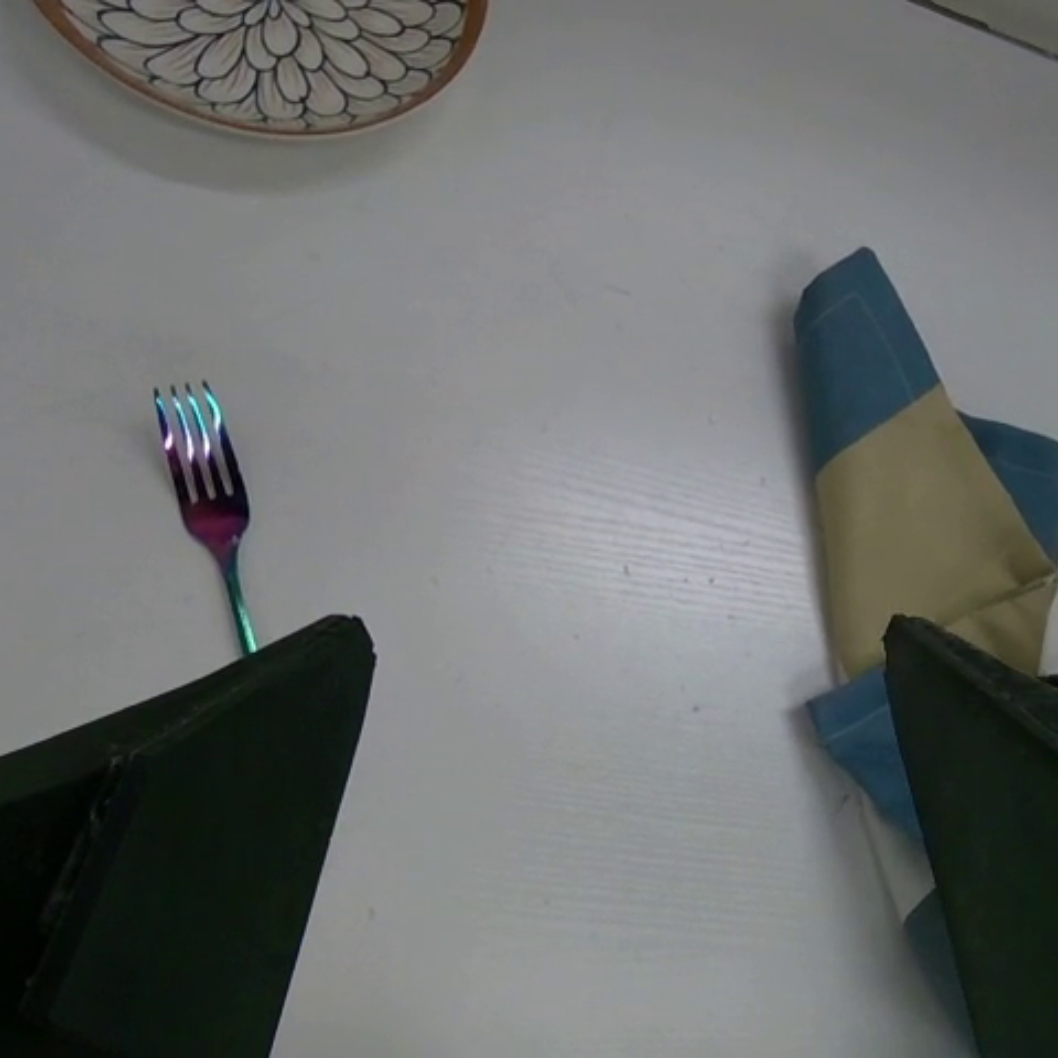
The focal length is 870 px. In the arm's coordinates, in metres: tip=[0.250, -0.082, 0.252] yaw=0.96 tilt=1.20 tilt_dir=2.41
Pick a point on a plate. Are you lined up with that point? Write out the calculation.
Plate: pixel (278, 45)
Spot straight below the gripper: (473, 734)
Error right in the image ≈ -0.113 m
Error up in the image ≈ 0.320 m
Image right, in the arm's axes = (cos(yaw), sin(yaw)) = (cos(0.96), sin(0.96)) = (0.574, 0.819)
Image up, in the arm's axes = (-sin(yaw), cos(yaw)) = (-0.819, 0.574)
Move = error right × image right + error up × image up = -0.113 × (0.574, 0.819) + 0.320 × (-0.819, 0.574) = (-0.327, 0.091) m
Target = tip + move = (0.250, -0.082) + (-0.327, 0.091) = (-0.077, 0.009) m
Length of the move = √((-0.327)² + 0.091²) = 0.339 m
Lined up (within 0.02 m)? 0.339 ≥ 0.02, so no
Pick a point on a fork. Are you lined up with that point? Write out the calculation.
Fork: pixel (208, 497)
Spot straight below the gripper: (473, 734)
Error right in the image ≈ -0.116 m
Error up in the image ≈ 0.094 m
Image right, in the arm's axes = (cos(yaw), sin(yaw)) = (cos(0.96), sin(0.96)) = (0.574, 0.819)
Image up, in the arm's axes = (-sin(yaw), cos(yaw)) = (-0.819, 0.574)
Move = error right × image right + error up × image up = -0.116 × (0.574, 0.819) + 0.094 × (-0.819, 0.574) = (-0.144, -0.041) m
Target = tip + move = (0.250, -0.082) + (-0.144, -0.041) = (0.106, -0.123) m
Length of the move = √((-0.144)² + (-0.041)²) = 0.150 m
Lined up (within 0.02 m)? 0.150 ≥ 0.02, so no
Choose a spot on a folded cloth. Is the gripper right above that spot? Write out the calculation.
Folded cloth: pixel (918, 508)
Spot straight below the gripper: (473, 734)
Error right in the image ≈ 0.227 m
Error up in the image ≈ 0.122 m
Image right, in the arm's axes = (cos(yaw), sin(yaw)) = (cos(0.96), sin(0.96)) = (0.574, 0.819)
Image up, in the arm's axes = (-sin(yaw), cos(yaw)) = (-0.819, 0.574)
Move = error right × image right + error up × image up = 0.227 × (0.574, 0.819) + 0.122 × (-0.819, 0.574) = (0.030, 0.256) m
Target = tip + move = (0.250, -0.082) + (0.030, 0.256) = (0.280, 0.174) m
Length of the move = √(0.030² + 0.256²) = 0.258 m
Lined up (within 0.02 m)? 0.258 ≥ 0.02, so no
